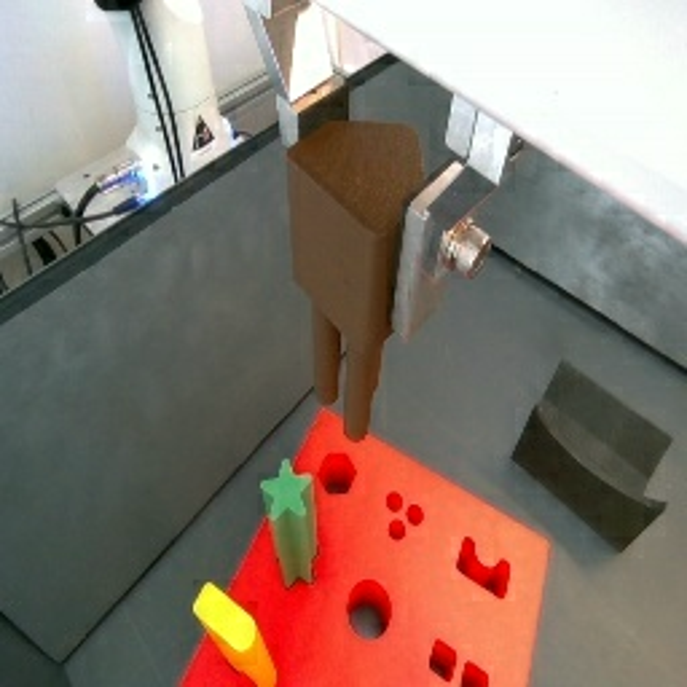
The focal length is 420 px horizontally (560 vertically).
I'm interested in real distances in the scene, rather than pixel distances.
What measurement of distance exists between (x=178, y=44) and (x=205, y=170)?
0.13m

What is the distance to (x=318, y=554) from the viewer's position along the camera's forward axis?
0.36 meters

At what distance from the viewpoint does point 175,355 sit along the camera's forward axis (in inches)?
16.58

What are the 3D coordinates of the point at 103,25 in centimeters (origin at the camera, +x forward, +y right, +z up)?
(72.6, -40.5, 42.1)

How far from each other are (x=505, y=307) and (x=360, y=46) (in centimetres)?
59.0

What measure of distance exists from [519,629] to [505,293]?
0.36 meters

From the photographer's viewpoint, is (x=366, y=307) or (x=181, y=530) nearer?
(x=366, y=307)

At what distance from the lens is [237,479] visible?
0.45 metres

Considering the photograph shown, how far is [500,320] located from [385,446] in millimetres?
252

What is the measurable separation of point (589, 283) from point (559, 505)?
0.837 ft

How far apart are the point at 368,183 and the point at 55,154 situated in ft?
2.75

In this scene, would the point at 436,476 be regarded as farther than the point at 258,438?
No

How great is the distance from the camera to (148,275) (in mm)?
411

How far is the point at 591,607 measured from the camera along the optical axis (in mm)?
386

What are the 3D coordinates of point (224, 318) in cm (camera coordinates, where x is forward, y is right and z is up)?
(44.9, -11.9, 2.3)

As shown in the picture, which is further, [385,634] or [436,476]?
[436,476]

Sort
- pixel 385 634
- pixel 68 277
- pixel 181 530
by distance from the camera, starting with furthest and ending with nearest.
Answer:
pixel 181 530, pixel 68 277, pixel 385 634

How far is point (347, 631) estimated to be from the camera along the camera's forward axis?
33.2 centimetres

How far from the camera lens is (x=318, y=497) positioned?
1.278 feet

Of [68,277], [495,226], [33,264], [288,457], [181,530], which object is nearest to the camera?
[68,277]

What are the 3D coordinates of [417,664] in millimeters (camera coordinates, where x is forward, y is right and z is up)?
(320, 63, -183)

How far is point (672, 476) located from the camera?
45.2 cm

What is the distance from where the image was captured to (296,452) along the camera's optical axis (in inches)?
18.49
